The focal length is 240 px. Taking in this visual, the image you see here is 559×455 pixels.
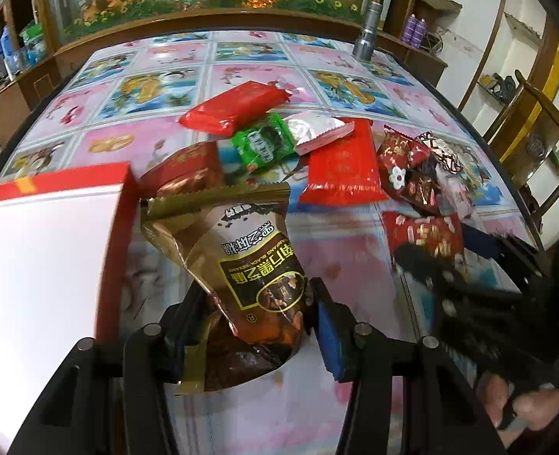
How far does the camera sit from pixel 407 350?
7.1cm

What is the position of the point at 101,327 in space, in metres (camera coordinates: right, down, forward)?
(-0.083, 0.049, 0.083)

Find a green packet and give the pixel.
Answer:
(264, 146)

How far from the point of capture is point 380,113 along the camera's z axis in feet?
0.893

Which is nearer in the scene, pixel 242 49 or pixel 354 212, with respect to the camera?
pixel 354 212

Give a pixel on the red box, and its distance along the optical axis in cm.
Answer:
(113, 246), 10.8 cm

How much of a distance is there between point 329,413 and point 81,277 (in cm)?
16.9

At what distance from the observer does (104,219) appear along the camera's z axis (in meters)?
0.134

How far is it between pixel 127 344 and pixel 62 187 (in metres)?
0.160

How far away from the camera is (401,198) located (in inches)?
7.07

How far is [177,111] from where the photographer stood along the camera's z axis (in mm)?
214

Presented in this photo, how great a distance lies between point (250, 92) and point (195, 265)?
199mm

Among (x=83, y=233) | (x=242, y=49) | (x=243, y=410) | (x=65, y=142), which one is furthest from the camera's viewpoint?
(x=242, y=49)

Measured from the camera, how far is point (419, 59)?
40.14 inches

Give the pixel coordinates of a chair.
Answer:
[544,101]

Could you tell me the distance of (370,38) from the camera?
0.380m

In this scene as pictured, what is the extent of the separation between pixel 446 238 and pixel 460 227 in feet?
0.096

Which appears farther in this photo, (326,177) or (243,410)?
(326,177)

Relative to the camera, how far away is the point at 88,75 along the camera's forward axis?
0.891 ft

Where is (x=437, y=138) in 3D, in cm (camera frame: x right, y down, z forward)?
(19.9, -10.7, 23.4)
